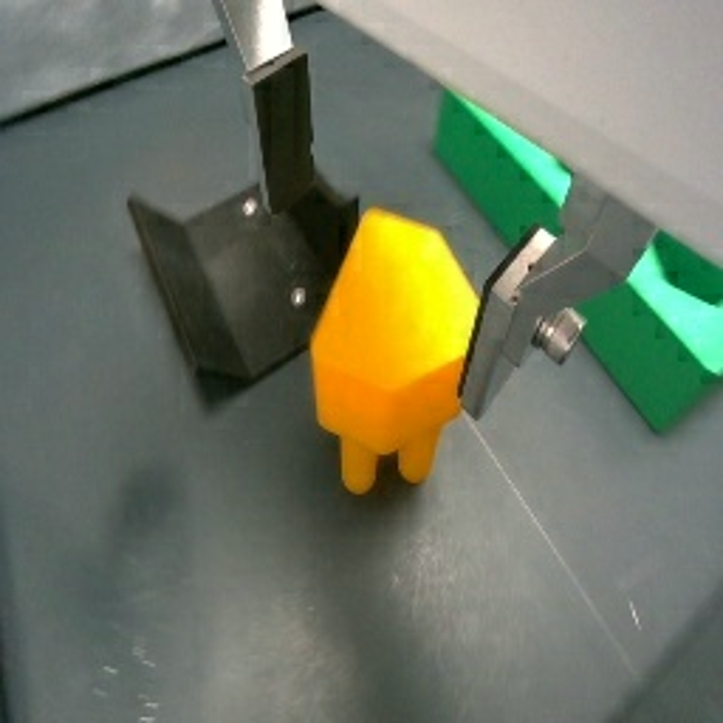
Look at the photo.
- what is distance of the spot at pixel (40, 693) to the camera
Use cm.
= 20.0
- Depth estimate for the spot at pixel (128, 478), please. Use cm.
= 24.4
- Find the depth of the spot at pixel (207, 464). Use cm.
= 24.8
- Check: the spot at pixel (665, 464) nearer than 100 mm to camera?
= Nope.
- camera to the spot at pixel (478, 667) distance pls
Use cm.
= 20.5
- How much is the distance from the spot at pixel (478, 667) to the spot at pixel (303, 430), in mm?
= 128
